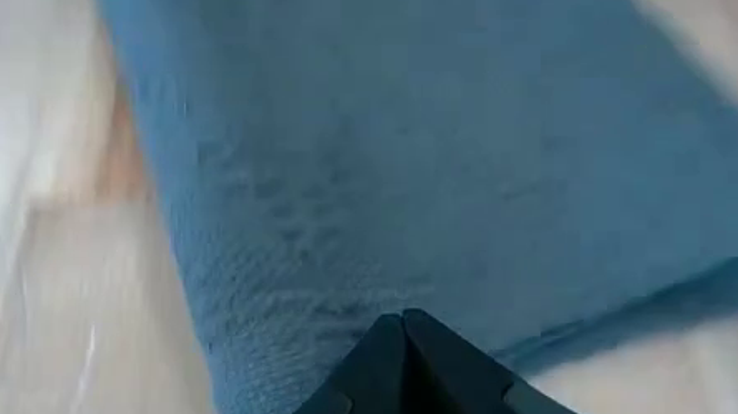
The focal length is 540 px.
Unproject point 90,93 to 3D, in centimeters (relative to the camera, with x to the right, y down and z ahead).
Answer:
(-7.1, -2.9, 13.6)

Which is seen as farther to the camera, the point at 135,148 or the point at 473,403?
the point at 135,148

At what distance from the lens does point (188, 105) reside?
0.142 metres

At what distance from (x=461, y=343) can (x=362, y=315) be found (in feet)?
0.136

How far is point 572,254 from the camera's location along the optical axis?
0.149 meters

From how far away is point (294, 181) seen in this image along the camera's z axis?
14.0 centimetres

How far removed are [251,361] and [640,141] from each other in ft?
0.483

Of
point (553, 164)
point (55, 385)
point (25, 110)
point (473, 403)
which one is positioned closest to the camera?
point (473, 403)

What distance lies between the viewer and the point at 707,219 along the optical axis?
167 mm

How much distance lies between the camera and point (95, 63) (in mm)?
142

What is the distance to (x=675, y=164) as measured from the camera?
179 mm

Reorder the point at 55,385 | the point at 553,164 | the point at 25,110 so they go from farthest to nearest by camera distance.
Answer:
the point at 553,164, the point at 25,110, the point at 55,385

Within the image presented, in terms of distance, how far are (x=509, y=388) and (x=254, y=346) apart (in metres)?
0.060

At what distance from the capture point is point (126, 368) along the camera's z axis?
0.335 feet

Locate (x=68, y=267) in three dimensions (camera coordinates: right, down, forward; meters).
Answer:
(-0.063, 0.013, 0.110)

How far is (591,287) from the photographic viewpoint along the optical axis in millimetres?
145

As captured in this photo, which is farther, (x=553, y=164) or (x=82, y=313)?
(x=553, y=164)

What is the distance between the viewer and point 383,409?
0.063 m

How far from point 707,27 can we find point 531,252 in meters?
0.163

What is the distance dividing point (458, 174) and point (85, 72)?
0.104 meters

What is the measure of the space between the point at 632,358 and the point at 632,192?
55mm

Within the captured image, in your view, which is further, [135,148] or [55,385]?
[135,148]

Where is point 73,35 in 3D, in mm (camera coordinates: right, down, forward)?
(-79, -46, 145)
